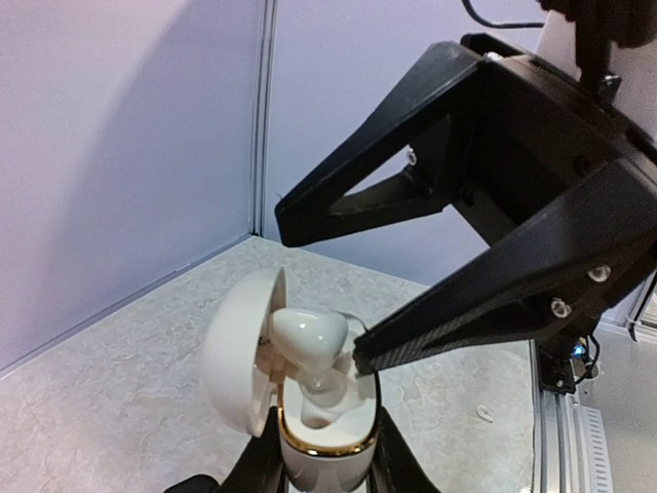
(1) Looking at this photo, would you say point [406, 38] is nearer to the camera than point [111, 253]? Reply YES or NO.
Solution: NO
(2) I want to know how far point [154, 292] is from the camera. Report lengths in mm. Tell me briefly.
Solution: Approximately 626 millimetres.
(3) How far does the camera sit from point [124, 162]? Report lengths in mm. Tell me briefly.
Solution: It's 546 millimetres away.
